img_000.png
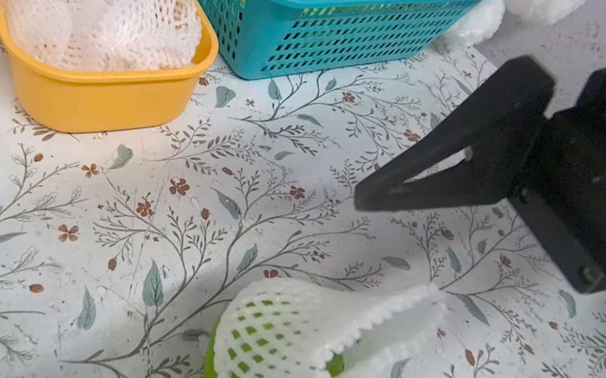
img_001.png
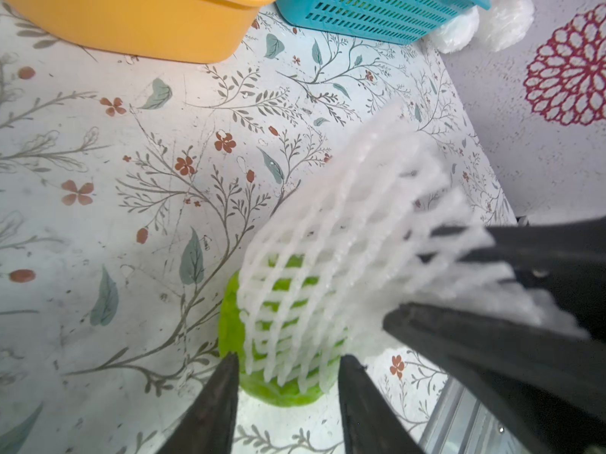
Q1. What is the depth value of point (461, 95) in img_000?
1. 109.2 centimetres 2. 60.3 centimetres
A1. 2

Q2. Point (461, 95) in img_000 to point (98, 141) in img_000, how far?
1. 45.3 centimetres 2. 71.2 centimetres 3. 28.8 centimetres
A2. 1

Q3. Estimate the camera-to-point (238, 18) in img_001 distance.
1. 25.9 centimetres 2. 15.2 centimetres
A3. 2

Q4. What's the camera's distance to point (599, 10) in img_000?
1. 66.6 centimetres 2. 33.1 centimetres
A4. 1

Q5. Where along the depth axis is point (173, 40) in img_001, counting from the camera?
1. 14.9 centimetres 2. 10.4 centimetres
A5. 1

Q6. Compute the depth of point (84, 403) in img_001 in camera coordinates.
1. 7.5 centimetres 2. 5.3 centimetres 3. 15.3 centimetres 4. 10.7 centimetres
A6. 4

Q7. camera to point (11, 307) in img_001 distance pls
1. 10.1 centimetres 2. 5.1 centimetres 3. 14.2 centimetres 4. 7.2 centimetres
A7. 1

